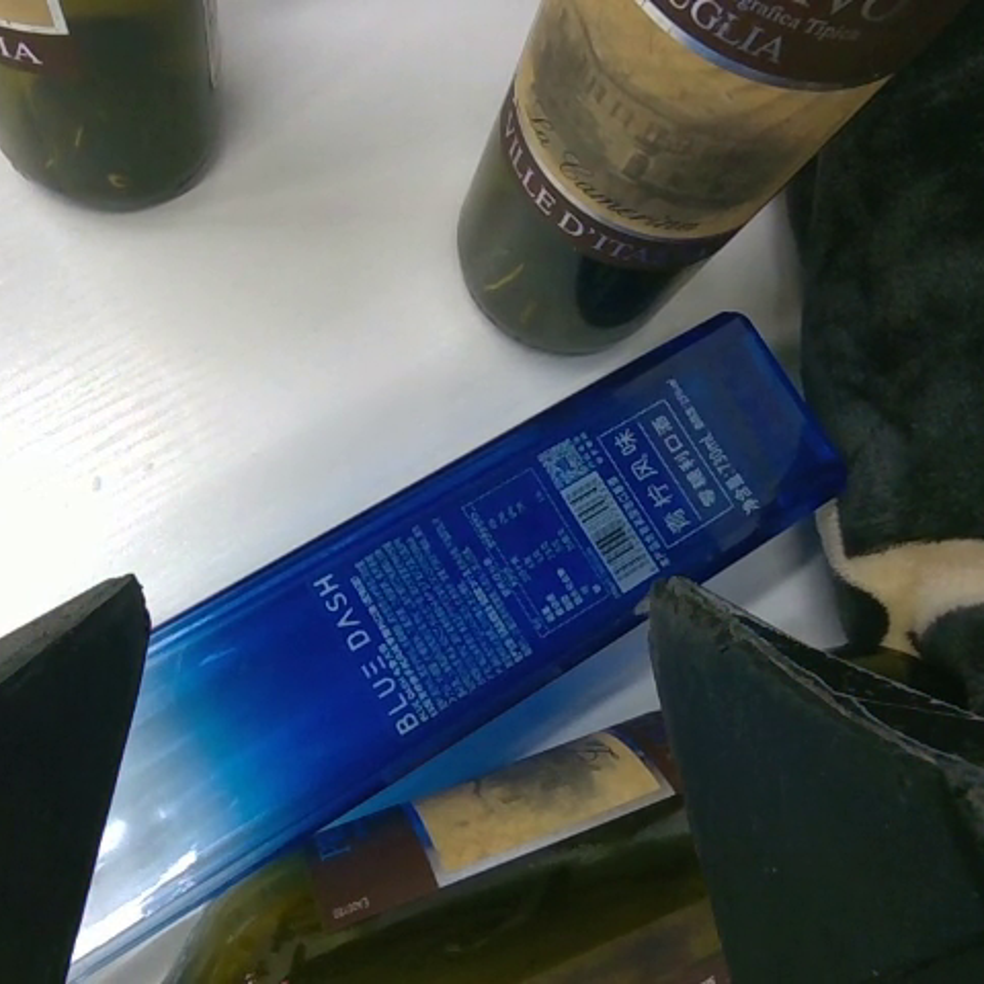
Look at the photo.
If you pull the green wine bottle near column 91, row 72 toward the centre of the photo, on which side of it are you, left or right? right
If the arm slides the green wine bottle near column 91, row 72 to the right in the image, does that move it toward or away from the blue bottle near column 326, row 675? toward
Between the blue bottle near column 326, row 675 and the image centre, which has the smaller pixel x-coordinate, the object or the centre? the object
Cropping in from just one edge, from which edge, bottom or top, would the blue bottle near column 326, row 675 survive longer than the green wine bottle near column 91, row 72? top
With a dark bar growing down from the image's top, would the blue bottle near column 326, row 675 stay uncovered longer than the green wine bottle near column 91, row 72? yes
